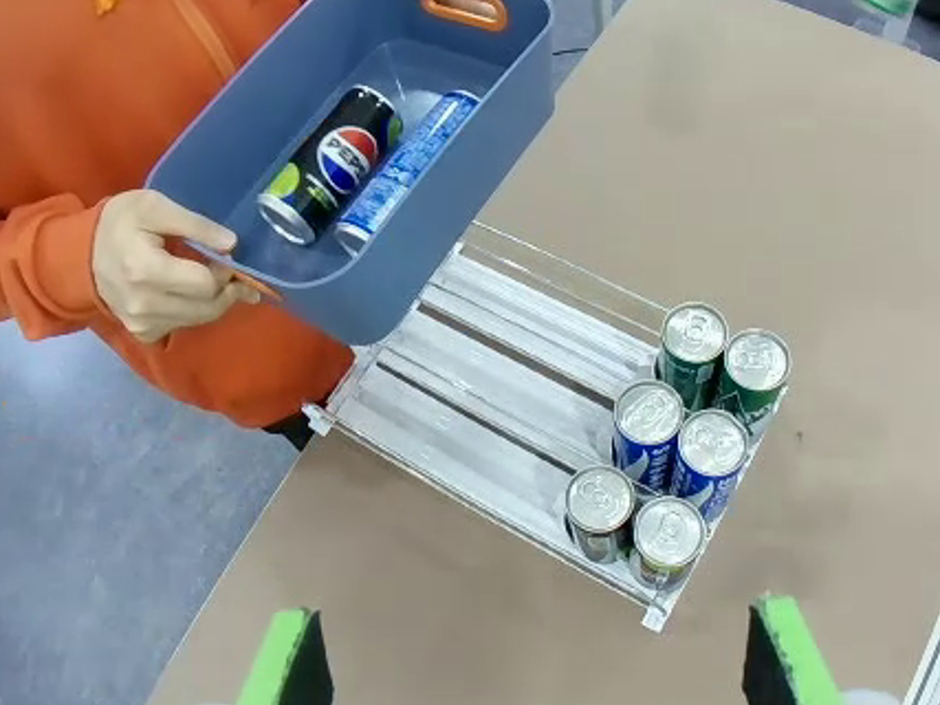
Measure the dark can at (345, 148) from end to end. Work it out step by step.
Physical span ≈ 12.4 cm
Edge pixels: (277, 232), (386, 99)
Span in pixels = √((386 - 277)² + (232 - 99)²) = 172 px
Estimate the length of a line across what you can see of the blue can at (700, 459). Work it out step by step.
Physical span ≈ 4.7 cm
Edge pixels: (679, 450), (738, 475)
Span in pixels = √((738 - 679)² + (475 - 450)²) = 64 px
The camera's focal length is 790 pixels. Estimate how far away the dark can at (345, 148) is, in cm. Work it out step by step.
Depth = focal length · physical span / span in pixels = 790 · 12.4 / 172 = 57.0 cm
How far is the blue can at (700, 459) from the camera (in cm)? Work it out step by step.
Depth = focal length · physical span / span in pixels = 790 · 4.7 / 64 = 58.0 cm
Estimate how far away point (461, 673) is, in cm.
64.2
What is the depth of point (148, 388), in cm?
183.0
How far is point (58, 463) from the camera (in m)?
1.756
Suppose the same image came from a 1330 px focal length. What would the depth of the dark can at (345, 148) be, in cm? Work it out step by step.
Depth = focal length · physical span / span in pixels = 1330 · 12.4 / 172 = 95.9 cm
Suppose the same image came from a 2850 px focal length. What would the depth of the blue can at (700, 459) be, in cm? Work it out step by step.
Depth = focal length · physical span / span in pixels = 2850 · 4.7 / 64 = 209.3 cm
